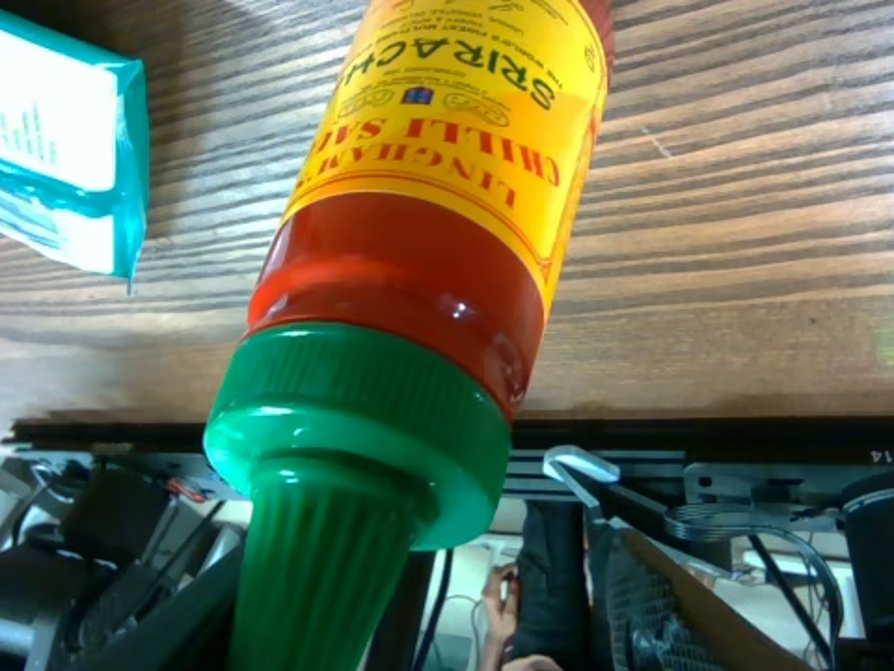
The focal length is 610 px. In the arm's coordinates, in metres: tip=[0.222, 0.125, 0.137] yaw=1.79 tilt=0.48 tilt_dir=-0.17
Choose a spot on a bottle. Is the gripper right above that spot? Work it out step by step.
Bottle: pixel (377, 379)
Spot straight below the gripper: (545, 86)
Offset right in the picture: about -0.010 m
Offset up in the picture: about 0.033 m (as if seen from straight overhead; perspective puts the point's pixel below the landing spot)
Picture right, in the arm's axes = (cos(yaw), sin(yaw)) = (cos(1.79), sin(1.79)) = (-0.217, 0.976)
Picture up, in the arm's axes = (-sin(yaw), cos(yaw)) = (-0.976, -0.217)
Move = offset right * picture right + offset up * picture up = -0.010 * (-0.217, 0.976) + 0.033 * (-0.976, -0.217) = (-0.030, -0.017) m
Target = tip + move = (0.222, 0.125) + (-0.030, -0.017) = (0.192, 0.108) m
Distance to move = sqrt((-0.030)^2 + (-0.017)^2) = 0.034 m
Lined up (within 0.02 m)? 0.034 >= 0.02, so no
